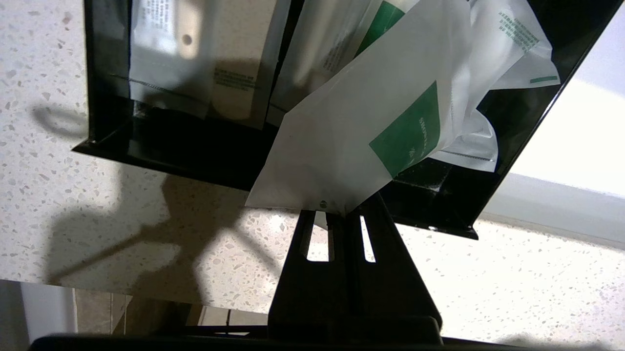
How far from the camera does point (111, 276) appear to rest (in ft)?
0.793

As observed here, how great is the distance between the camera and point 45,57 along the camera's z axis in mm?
171

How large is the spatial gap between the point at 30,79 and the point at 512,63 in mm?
252

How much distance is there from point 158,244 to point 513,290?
12.16 inches

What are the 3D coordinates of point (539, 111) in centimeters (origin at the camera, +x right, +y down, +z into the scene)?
(11.3, -3.5, 15.6)

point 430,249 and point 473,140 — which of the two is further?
point 430,249

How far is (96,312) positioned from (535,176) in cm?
61.0

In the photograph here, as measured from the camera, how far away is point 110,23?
0.470 feet

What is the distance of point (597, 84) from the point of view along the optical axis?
0.224m

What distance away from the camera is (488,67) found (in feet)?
0.499

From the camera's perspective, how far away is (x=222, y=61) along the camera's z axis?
0.539 feet

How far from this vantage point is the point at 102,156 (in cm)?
15.0

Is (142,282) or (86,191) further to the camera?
(142,282)

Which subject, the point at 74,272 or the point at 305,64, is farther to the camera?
the point at 74,272

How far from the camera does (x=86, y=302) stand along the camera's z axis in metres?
0.481

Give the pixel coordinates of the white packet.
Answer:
[352, 151]

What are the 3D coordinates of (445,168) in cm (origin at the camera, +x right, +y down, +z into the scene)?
(8.7, -0.9, 20.7)

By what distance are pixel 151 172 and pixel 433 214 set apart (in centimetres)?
18.2
